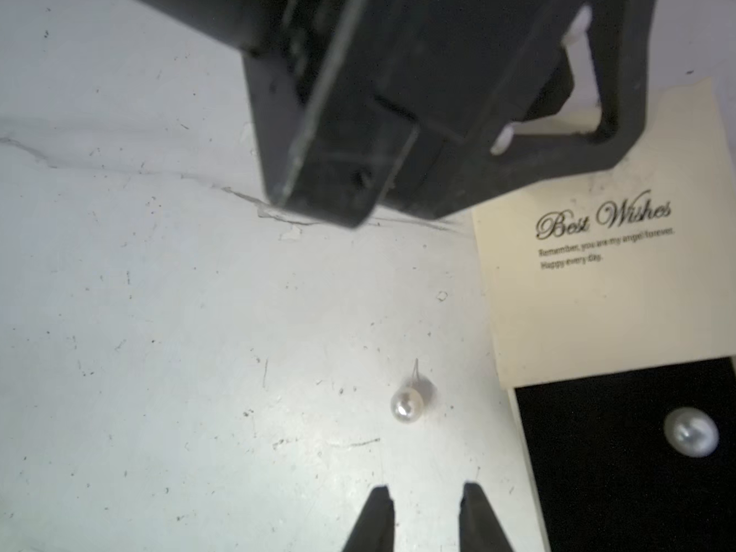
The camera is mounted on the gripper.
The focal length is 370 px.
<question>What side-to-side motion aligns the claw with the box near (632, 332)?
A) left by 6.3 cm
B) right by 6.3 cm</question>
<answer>B)</answer>
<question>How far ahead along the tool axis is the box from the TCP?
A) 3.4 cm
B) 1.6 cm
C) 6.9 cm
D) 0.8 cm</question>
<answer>A)</answer>
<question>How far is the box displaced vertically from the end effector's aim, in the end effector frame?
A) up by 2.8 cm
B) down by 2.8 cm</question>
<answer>A)</answer>
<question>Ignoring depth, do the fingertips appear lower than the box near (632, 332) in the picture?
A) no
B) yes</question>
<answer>B)</answer>
